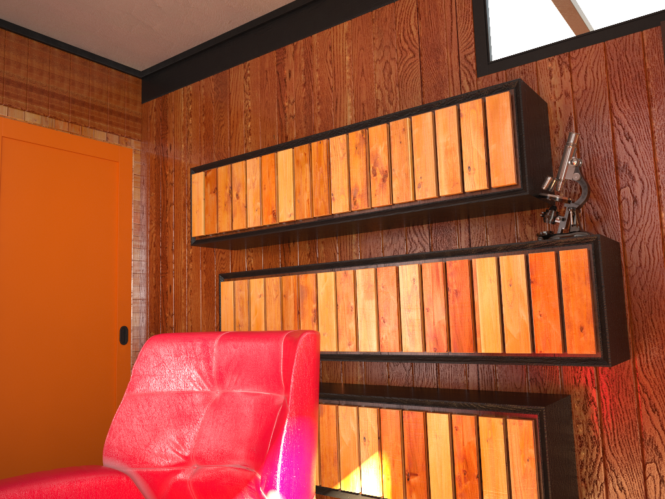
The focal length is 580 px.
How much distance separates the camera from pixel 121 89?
3.55 metres

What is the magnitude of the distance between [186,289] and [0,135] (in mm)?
1238

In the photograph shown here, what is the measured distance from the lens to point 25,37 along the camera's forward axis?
3.10 meters

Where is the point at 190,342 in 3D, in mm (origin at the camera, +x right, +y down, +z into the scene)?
(-383, 250, 1553)

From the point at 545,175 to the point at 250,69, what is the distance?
1754 millimetres

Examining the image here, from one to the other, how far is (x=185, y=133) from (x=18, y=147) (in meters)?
0.88

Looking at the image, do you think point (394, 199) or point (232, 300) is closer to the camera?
point (394, 199)

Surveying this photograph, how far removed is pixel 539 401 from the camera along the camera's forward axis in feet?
6.14

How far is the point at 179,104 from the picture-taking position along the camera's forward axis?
344 cm

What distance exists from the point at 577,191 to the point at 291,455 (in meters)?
1.45

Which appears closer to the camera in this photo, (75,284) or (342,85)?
(342,85)

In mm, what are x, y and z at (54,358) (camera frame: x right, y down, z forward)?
(-1488, 583, 3088)

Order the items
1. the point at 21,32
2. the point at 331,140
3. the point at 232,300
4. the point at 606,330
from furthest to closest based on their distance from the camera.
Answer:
the point at 21,32, the point at 232,300, the point at 331,140, the point at 606,330

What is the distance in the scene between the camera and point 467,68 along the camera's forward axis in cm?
234

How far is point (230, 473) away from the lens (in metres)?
1.44

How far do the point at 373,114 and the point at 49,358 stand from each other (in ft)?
6.96

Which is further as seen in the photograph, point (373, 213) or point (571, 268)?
point (373, 213)

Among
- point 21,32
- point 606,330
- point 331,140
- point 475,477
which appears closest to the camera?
point 606,330

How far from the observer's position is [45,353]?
3052 millimetres

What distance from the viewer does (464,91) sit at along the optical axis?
2.34m

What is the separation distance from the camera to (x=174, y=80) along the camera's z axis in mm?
3481

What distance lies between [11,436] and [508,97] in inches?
110

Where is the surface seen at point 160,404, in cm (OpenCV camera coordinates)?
(-45, 40, 150)
